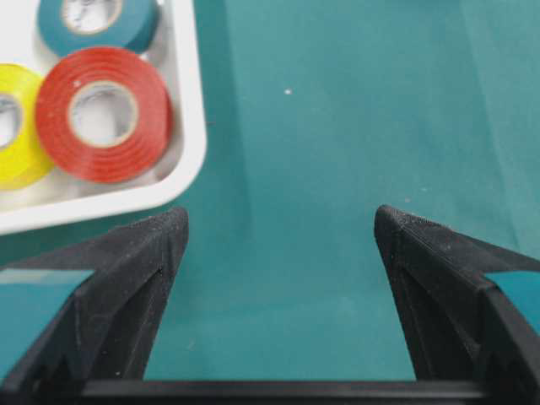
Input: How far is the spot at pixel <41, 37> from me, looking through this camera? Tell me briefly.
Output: 32.2 cm.
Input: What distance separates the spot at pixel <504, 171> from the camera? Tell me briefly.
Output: Roughly 28.0 cm.
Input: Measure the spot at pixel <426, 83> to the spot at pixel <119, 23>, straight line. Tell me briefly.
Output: Around 18.0 cm.
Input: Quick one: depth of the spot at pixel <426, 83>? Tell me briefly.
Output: About 29.8 cm from the camera.
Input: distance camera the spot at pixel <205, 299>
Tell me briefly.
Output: That's 29.0 cm.
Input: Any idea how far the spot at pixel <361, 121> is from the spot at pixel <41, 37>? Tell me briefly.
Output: The distance is about 19.7 cm.
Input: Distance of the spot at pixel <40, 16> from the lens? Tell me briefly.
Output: Maybe 32.4 cm.
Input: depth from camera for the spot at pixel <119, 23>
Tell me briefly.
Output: 31.6 cm from the camera.
